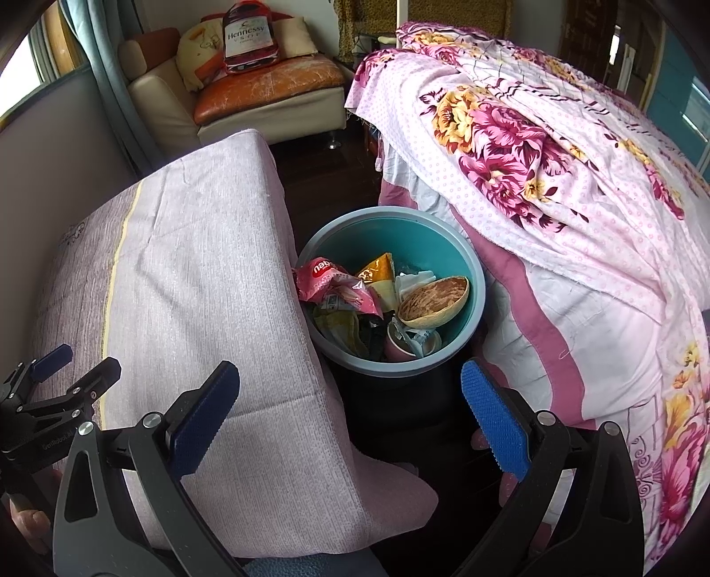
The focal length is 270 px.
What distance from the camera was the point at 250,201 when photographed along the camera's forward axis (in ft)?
1.062

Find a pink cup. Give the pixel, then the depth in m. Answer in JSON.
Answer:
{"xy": [396, 346], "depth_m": 0.351}

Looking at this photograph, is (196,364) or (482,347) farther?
(482,347)

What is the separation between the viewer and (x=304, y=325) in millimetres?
246

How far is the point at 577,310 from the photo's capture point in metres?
0.222

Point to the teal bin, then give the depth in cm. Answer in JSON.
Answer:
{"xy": [448, 248], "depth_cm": 36.5}

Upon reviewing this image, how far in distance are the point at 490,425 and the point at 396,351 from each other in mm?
278

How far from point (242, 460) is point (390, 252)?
354 mm

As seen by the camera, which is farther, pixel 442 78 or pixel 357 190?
pixel 357 190

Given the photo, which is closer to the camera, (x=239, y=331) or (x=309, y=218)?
(x=239, y=331)

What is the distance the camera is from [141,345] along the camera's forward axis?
0.234m

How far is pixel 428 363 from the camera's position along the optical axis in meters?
0.262

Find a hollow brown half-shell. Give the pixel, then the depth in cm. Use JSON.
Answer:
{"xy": [432, 302], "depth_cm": 38.9}

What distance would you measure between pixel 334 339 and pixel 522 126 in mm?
403

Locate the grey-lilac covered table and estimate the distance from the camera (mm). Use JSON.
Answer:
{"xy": [199, 289], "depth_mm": 264}

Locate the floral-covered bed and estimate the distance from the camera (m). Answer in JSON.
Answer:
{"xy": [554, 177], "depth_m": 0.231}

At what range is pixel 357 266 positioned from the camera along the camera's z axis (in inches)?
16.93

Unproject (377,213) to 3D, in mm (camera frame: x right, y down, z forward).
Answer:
(38, -105, 383)

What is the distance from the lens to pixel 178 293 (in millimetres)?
263

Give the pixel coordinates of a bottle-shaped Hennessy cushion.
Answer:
(249,37)

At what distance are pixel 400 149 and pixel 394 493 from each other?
54.8 cm

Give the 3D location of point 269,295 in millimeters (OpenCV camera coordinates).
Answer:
(-77, 8, 252)

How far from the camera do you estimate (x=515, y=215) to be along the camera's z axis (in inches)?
10.27
